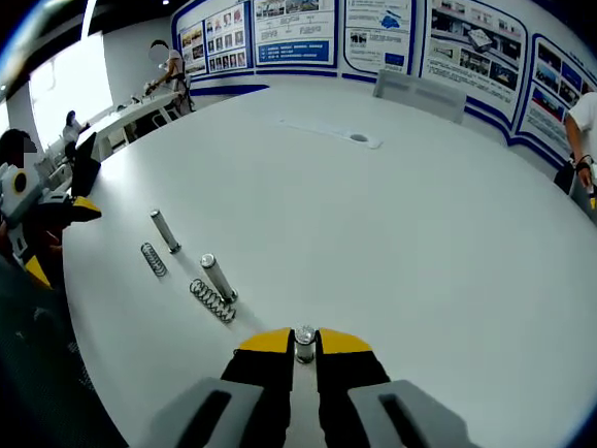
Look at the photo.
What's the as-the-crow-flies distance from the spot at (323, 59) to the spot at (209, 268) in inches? roughly 94.3 in
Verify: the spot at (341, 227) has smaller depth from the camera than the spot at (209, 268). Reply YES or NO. NO
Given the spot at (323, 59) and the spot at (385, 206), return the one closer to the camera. the spot at (385, 206)
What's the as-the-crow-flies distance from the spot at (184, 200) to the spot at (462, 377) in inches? roughly 15.6 in
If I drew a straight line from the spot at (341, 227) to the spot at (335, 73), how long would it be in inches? roughly 87.5 in
